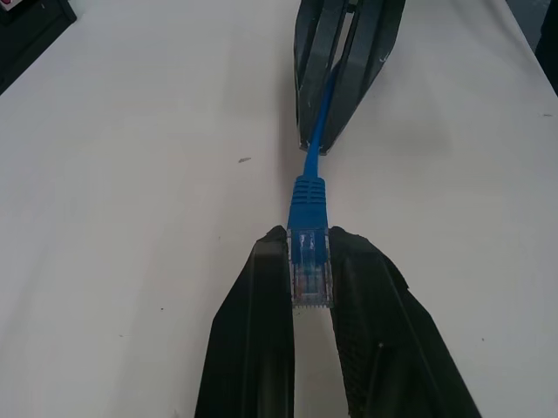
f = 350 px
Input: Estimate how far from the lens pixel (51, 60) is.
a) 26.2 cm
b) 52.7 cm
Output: a)
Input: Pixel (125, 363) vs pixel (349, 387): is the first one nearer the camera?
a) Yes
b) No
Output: b)
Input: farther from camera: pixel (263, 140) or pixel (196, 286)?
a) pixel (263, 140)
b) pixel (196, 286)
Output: a)
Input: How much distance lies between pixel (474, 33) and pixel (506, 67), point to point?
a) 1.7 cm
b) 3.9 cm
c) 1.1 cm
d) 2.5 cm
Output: b)
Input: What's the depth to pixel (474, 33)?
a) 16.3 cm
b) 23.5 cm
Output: b)
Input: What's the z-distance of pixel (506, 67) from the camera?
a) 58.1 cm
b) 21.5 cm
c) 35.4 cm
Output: b)
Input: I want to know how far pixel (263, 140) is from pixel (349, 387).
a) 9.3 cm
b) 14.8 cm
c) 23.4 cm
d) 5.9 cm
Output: b)
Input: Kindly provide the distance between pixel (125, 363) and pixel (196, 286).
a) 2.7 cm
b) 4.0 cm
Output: b)
